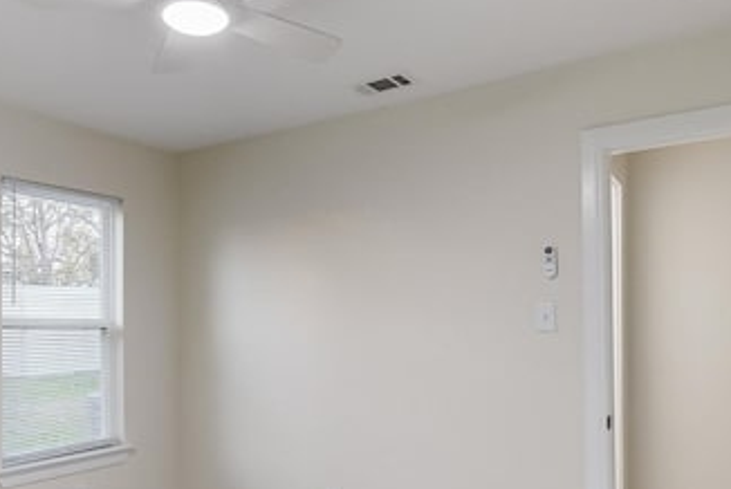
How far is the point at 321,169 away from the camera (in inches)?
142

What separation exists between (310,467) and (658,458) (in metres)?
1.90

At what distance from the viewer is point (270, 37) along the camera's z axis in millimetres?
2059

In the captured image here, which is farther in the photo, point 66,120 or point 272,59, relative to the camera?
point 66,120

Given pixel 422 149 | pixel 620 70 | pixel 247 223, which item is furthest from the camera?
pixel 247 223

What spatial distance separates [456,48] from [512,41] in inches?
8.5

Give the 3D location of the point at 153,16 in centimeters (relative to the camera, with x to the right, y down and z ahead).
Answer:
(-76, -80, 241)

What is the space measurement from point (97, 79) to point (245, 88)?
2.16 feet

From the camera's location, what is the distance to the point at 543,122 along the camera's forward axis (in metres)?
2.91

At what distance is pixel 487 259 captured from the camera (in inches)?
118

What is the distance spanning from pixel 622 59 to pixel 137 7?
1.88 m

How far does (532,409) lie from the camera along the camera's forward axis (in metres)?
2.78

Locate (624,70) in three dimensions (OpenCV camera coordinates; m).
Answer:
(1.03, -0.68, 2.75)

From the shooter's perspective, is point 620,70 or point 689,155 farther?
point 689,155

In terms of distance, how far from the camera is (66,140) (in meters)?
3.59

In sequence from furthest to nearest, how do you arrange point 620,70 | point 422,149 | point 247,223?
1. point 247,223
2. point 422,149
3. point 620,70

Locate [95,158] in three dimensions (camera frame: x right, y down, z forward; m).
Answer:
(-1.54, -0.48, 3.74)

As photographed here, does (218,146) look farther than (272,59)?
Yes

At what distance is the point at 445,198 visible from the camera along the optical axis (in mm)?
3151

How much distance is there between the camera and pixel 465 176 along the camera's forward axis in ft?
10.2

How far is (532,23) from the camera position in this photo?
2.52m

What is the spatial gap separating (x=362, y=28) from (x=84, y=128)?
1.94 meters

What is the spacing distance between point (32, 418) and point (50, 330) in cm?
48
